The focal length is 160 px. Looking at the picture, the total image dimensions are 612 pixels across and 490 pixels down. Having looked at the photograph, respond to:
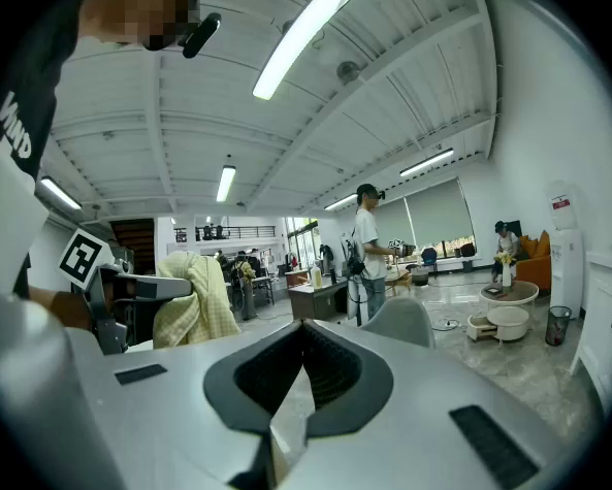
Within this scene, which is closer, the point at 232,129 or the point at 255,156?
the point at 232,129

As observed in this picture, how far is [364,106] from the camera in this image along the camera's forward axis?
160.7cm

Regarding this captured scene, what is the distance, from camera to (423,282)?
3.030 meters

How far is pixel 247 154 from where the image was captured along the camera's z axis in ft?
7.365

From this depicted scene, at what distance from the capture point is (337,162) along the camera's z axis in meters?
2.908

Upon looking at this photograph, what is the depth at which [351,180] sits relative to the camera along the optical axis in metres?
3.563

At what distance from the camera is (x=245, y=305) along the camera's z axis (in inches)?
113.72

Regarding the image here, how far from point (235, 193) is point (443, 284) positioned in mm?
5180

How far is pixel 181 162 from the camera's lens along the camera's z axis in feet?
6.483

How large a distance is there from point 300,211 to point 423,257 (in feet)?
12.447

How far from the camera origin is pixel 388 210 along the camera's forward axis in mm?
4704

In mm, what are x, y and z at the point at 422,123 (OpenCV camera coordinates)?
(1881, -1980, 1796)

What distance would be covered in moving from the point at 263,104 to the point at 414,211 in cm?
463.6

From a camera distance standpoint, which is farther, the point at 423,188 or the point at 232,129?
the point at 423,188

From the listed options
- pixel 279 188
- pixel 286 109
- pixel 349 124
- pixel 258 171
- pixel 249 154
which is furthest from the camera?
pixel 279 188

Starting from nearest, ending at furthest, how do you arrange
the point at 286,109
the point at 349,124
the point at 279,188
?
the point at 286,109 < the point at 349,124 < the point at 279,188

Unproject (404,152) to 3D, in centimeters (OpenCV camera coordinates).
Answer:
(189.2, -180.4, 248.1)

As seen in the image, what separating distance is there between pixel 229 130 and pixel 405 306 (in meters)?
2.576

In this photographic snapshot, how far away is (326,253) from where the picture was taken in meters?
4.975

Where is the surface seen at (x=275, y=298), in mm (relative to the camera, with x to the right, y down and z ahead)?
(-868, 1505, 4206)

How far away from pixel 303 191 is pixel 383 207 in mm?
2738

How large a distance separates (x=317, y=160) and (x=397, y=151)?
1.629 m

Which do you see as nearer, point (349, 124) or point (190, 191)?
point (349, 124)
